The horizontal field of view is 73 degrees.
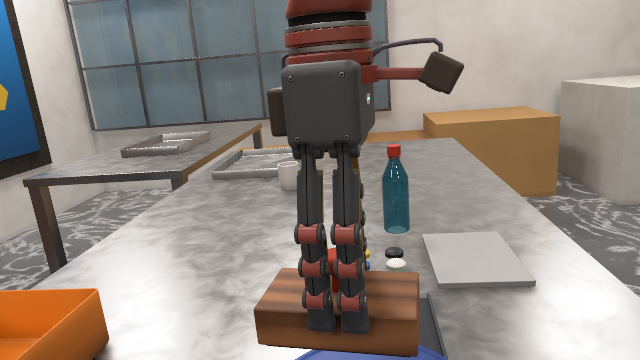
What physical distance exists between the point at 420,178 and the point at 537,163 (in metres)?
2.906

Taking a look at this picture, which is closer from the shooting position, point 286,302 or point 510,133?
point 286,302

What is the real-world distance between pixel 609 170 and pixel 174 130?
3624 mm

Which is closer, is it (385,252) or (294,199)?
(385,252)

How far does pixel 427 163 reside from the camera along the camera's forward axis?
1626 millimetres

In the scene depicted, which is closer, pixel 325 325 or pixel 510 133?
pixel 325 325

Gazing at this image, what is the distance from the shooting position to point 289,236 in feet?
3.395

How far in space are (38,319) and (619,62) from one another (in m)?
5.414

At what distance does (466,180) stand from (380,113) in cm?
359.8

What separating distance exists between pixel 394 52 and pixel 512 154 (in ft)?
5.538

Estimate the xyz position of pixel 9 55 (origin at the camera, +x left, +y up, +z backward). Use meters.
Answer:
(2.889, 1.159, -4.039)

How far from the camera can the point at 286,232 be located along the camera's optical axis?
41.80 inches

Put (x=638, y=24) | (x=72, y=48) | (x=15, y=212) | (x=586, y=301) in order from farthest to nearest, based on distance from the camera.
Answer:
1. (x=72, y=48)
2. (x=638, y=24)
3. (x=15, y=212)
4. (x=586, y=301)

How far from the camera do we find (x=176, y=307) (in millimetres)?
758

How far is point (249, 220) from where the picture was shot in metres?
1.169

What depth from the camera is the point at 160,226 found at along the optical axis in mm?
1182

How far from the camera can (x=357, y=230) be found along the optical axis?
290mm

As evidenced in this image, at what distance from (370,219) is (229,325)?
1.671 feet

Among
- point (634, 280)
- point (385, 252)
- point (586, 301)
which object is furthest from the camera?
point (634, 280)

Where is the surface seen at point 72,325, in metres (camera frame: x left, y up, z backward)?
(0.338, -0.199, -0.592)

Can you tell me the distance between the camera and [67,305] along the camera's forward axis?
2.193 feet

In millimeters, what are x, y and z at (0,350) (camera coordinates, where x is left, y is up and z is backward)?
(494, -264, -671)

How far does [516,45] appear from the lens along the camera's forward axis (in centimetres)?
455.9
